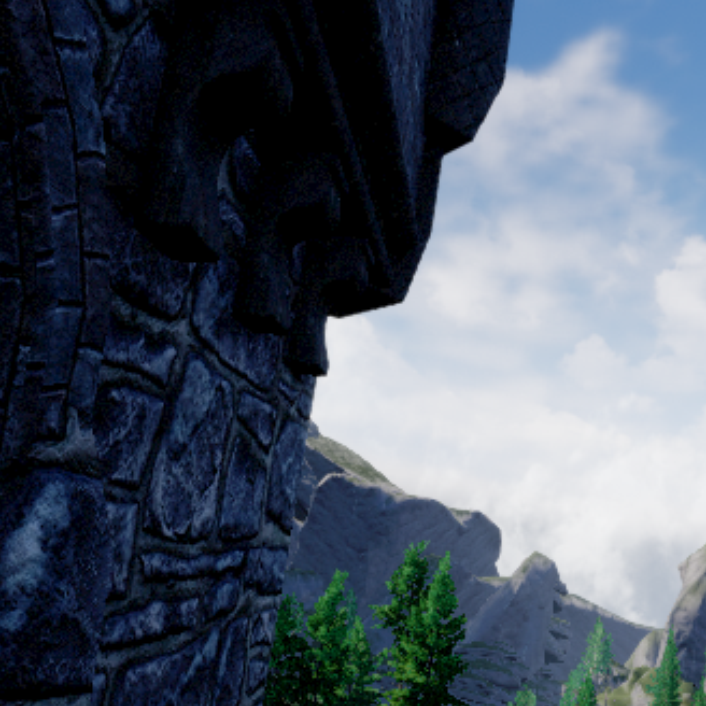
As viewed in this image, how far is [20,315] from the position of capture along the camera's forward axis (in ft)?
5.88

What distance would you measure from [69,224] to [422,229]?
3.96 metres

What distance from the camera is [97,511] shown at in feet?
6.34

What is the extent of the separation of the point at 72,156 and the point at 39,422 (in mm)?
708

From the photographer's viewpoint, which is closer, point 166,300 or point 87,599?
point 87,599

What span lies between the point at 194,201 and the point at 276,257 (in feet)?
3.67

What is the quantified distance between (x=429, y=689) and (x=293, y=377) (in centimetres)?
3729

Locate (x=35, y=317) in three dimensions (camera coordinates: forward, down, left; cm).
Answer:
(178, -9, 84)

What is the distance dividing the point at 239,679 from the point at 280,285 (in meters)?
2.36

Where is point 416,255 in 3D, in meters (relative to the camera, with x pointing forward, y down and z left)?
(5.46, -0.74, -0.47)

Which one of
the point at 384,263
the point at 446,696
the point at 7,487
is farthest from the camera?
the point at 446,696

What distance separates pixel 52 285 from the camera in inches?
70.5

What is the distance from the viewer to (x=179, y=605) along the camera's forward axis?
2.97 m

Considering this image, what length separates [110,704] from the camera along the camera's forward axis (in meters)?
2.43

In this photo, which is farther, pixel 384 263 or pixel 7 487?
pixel 384 263

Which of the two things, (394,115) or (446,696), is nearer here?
(394,115)

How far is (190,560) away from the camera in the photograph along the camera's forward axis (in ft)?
10.00

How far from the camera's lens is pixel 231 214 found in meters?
3.14

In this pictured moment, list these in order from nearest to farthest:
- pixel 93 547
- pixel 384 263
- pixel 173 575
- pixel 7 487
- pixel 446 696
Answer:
pixel 7 487, pixel 93 547, pixel 173 575, pixel 384 263, pixel 446 696

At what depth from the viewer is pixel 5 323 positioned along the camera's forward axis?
1.80 m

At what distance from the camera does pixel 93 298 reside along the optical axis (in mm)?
1966

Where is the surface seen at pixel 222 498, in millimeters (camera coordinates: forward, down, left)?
(3376, 737, 661)

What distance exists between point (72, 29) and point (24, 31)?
0.19m
